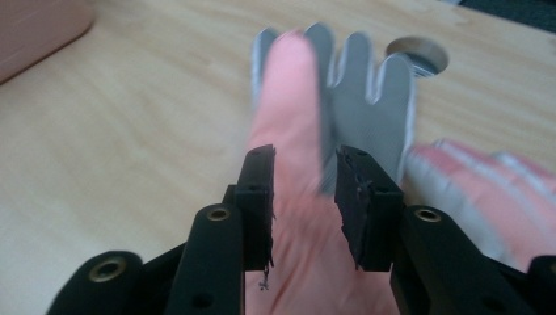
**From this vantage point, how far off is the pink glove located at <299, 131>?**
It's 6 inches away.

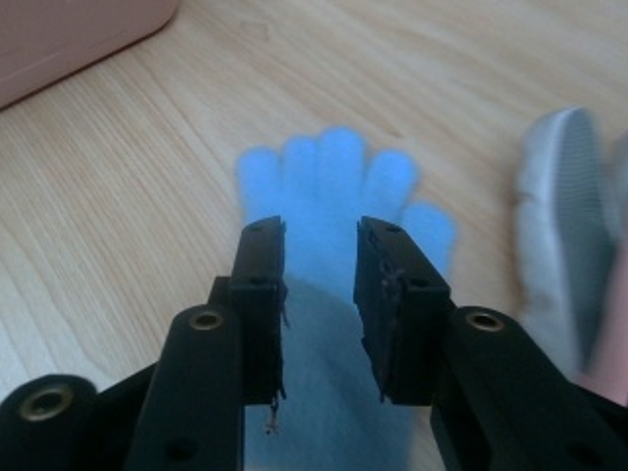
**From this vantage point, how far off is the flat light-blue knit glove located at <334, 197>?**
It's 7 inches away.

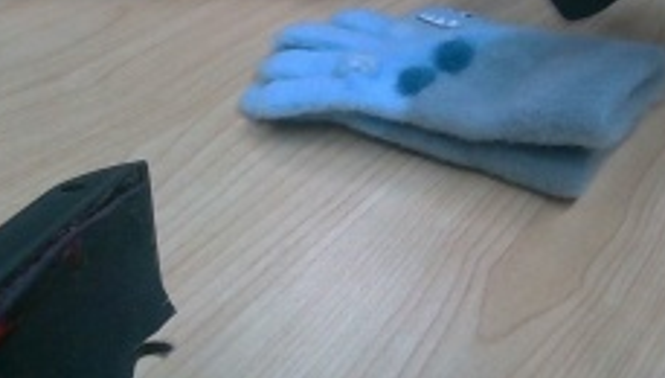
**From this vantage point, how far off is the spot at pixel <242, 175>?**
It's 8 inches away.

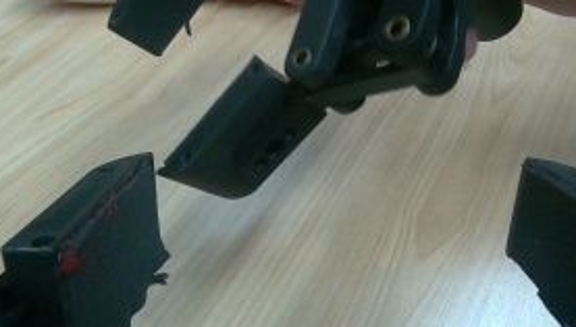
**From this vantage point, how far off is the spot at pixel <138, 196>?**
It's 3 inches away.

